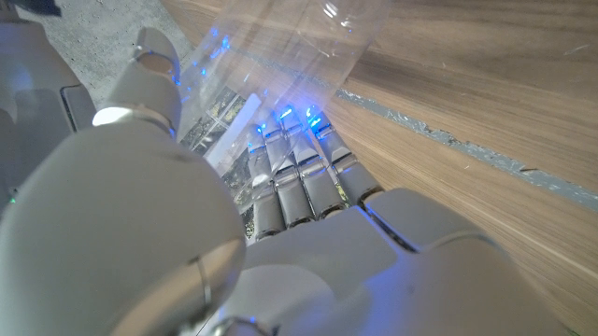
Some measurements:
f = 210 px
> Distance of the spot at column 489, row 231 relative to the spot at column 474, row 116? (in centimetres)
18.0
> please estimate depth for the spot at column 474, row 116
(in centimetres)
17.7
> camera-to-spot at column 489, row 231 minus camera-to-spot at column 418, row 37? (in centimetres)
10.7
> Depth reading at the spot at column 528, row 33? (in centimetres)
11.9
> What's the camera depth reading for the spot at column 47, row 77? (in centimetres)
14.5
